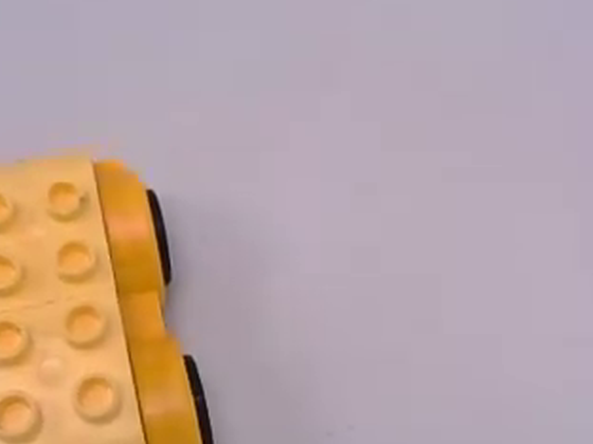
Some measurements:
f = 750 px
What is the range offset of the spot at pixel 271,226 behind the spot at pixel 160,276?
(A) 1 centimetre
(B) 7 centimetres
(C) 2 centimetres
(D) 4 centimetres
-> (D) 4 centimetres
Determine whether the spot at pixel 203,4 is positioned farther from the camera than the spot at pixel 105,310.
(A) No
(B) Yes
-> (B) Yes
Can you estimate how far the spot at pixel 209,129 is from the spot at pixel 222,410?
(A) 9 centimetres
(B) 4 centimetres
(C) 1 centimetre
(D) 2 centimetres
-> (A) 9 centimetres
